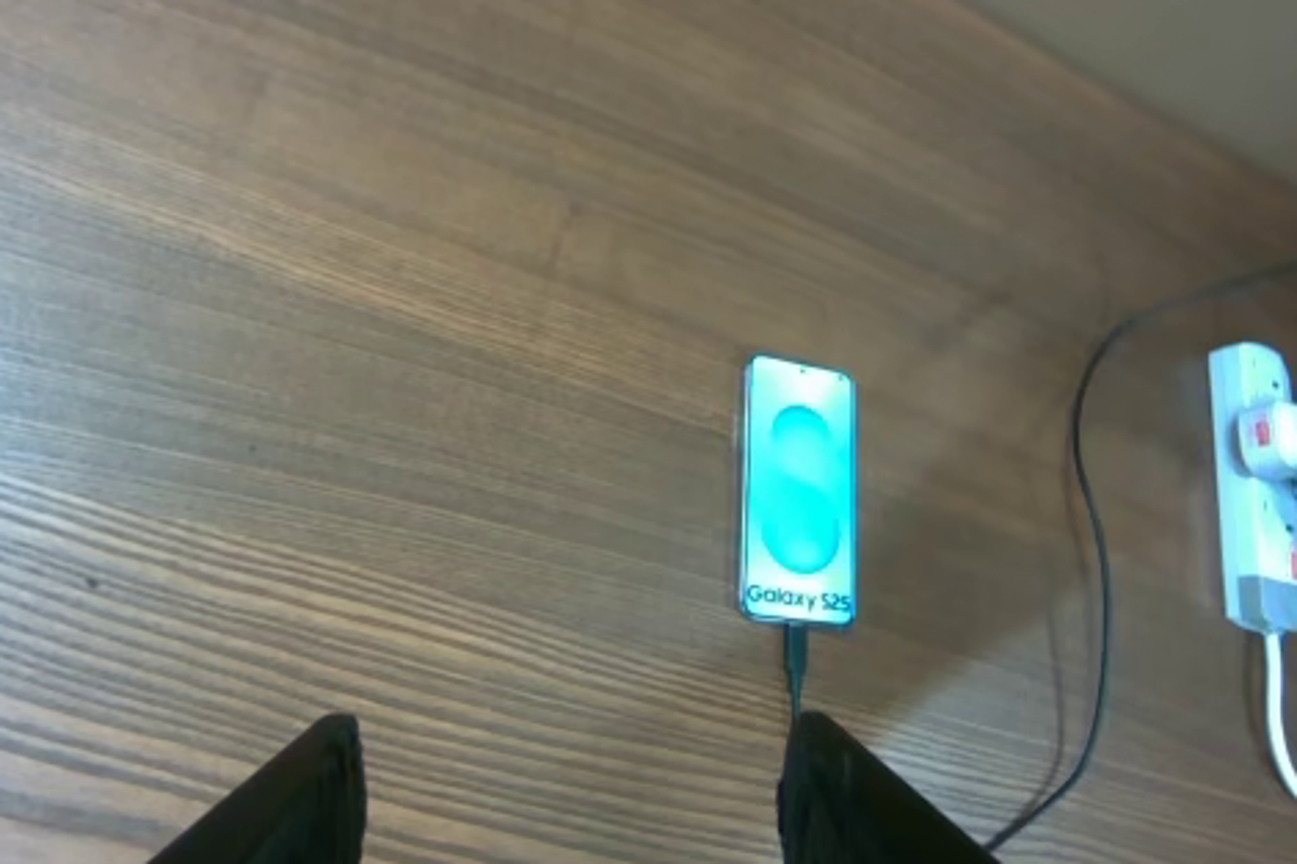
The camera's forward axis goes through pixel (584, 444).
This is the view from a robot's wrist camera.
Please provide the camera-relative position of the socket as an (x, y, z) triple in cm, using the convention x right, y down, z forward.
(46.0, 10.8, 59.1)

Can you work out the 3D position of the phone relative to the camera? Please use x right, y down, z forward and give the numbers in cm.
(11.9, -0.8, 49.6)

